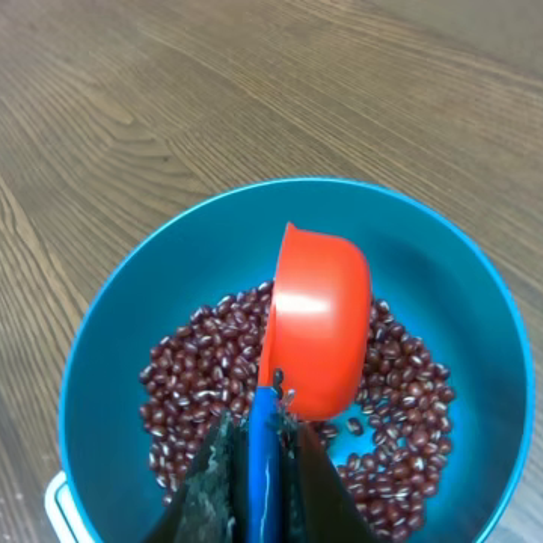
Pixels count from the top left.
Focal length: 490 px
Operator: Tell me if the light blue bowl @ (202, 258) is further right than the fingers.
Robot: No
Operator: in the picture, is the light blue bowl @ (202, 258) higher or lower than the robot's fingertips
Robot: Higher
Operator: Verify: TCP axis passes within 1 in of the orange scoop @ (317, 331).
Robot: Yes
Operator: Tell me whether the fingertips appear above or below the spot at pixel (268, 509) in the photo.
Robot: Above
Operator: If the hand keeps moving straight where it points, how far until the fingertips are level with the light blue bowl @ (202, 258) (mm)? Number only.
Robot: 146
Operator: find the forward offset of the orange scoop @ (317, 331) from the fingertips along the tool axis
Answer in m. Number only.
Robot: 0.046
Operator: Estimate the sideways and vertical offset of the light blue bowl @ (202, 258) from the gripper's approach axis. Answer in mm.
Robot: left by 37 / down by 23
